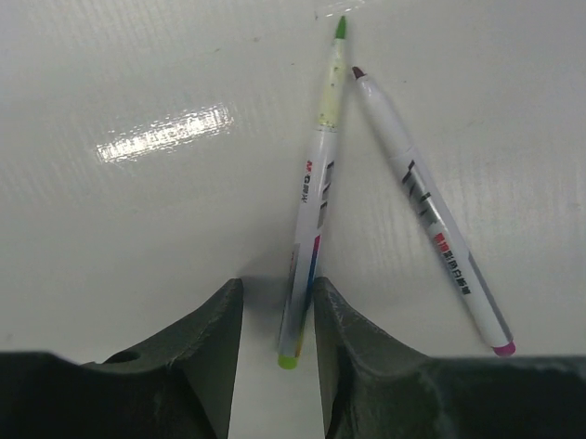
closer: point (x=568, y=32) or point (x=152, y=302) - point (x=568, y=32)
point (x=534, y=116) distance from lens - 5.0 inches
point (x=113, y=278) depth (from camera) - 6.0 inches
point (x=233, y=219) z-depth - 5.6 inches
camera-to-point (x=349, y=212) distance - 5.5 inches
